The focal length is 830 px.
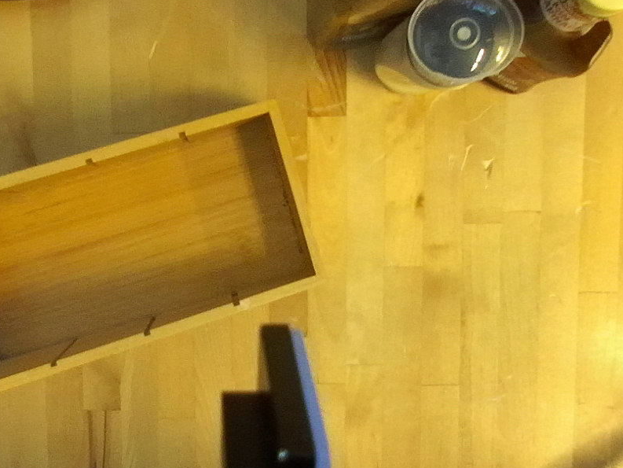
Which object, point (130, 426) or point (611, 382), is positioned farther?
point (611, 382)

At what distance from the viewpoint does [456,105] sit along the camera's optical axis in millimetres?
621

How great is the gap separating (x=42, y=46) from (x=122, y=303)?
7.64 inches

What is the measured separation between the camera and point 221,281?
59.9 centimetres

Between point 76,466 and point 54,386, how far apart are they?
6.5 cm

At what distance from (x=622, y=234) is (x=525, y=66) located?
0.175m

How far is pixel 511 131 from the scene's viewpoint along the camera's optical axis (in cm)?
62.6

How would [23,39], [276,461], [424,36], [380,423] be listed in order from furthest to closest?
[380,423]
[23,39]
[424,36]
[276,461]

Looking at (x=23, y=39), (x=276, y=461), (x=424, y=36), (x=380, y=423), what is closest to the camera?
(x=276, y=461)

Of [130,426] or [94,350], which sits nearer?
[94,350]

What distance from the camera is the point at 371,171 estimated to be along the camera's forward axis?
616 millimetres

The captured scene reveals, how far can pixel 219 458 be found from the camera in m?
0.613

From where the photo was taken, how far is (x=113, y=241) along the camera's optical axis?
588mm

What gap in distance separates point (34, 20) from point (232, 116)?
0.171m

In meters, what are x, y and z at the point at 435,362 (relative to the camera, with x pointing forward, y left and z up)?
(0.628, -0.091, -0.096)

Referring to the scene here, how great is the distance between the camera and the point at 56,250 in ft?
1.911

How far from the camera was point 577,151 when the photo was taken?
2.075ft

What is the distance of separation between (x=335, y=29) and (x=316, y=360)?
0.235m

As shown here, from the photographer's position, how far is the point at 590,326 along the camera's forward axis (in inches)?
25.19

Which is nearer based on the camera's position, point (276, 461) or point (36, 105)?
point (276, 461)

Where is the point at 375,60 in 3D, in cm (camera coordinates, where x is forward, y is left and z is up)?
(58.2, -4.1, 11.7)

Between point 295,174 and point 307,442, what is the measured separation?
0.445m

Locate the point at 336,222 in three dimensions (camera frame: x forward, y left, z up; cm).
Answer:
(61.4, -1.7, 0.8)
